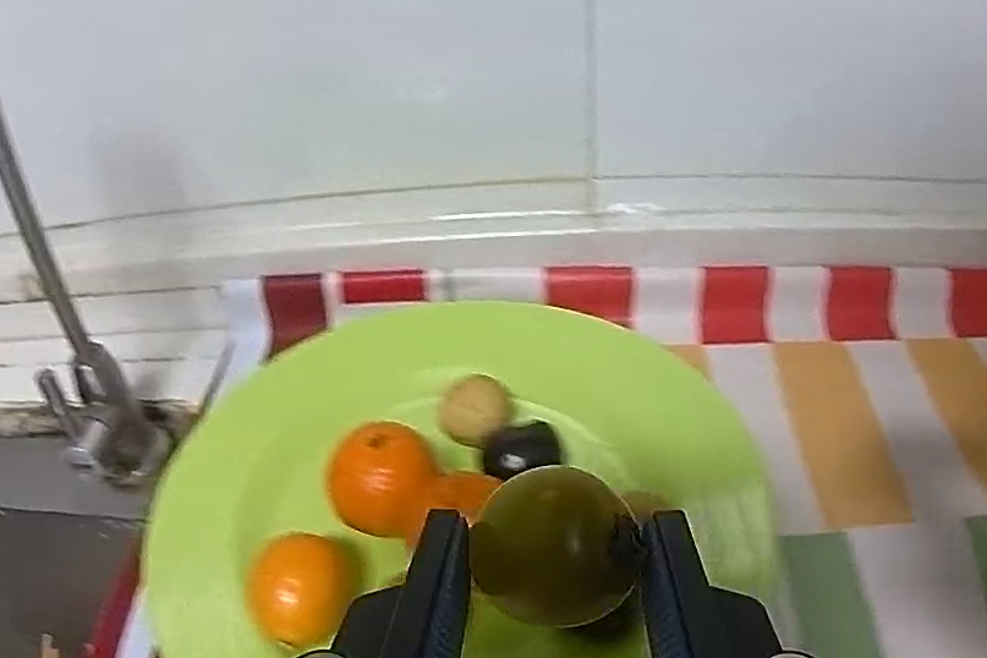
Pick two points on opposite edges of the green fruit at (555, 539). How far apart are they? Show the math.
True span ≈ 2.6 cm
Endpoints: (555, 466), (555, 629)
Apparent span = 629 - 466 = 163 px
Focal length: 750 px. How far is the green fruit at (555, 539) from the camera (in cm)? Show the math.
Depth = focal length * true span / apparent span = 750 * 2.6 / 163 = 12.0 cm
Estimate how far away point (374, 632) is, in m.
0.086
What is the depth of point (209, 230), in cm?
34.2
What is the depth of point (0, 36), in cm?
26.7
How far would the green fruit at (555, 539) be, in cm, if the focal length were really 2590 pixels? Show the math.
Depth = focal length * true span / apparent span = 2590 * 2.6 / 163 = 41.3 cm
